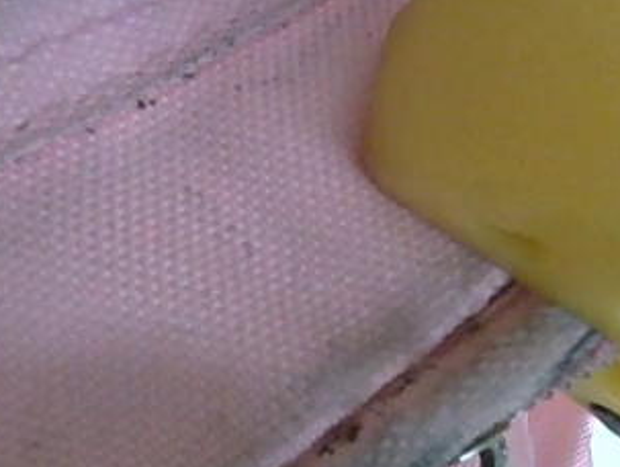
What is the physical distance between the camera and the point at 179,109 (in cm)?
6.3

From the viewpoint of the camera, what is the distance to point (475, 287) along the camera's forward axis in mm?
60

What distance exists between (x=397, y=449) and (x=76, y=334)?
24 mm

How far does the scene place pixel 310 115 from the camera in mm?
64

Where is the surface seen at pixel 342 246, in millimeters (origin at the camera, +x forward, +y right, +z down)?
(61, 3, 1)

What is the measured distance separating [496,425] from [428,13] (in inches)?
1.25

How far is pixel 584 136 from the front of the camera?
0.159 ft

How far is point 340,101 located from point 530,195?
0.79 inches

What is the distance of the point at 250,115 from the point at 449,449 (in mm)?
29

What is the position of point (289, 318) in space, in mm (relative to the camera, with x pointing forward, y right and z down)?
(60, -1, 6)

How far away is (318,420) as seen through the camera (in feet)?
0.19

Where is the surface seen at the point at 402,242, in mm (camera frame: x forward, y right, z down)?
(61, 7, 1)

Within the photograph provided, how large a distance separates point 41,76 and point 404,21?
0.090 ft

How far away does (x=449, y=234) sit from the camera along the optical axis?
0.06 m

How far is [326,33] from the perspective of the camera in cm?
6.6

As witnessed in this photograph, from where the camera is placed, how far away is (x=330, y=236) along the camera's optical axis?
0.06 metres

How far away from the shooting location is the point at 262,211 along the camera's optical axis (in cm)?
6.2

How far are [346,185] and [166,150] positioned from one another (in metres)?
0.01
